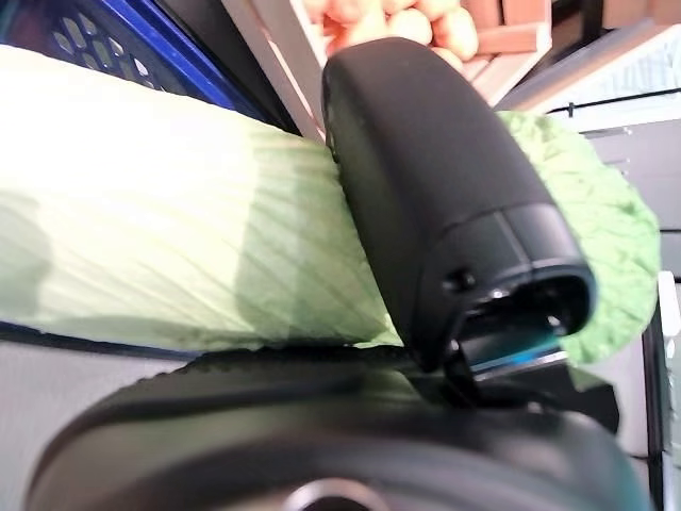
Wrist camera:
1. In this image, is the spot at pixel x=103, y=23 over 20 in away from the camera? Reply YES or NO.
NO
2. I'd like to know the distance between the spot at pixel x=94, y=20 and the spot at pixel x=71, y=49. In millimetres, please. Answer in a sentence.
The estimated distance from the spot at pixel x=71, y=49 to the spot at pixel x=94, y=20 is 55 mm.
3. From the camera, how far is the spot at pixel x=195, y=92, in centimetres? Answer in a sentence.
The spot at pixel x=195, y=92 sits 37.3 cm from the camera.
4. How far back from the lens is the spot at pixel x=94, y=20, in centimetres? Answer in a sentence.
The spot at pixel x=94, y=20 has a depth from the camera of 30.5 cm.
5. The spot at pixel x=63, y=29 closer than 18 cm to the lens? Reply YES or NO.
NO
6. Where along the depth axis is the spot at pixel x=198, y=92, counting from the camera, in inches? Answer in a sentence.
The estimated depth of the spot at pixel x=198, y=92 from the camera is 14.7 in.
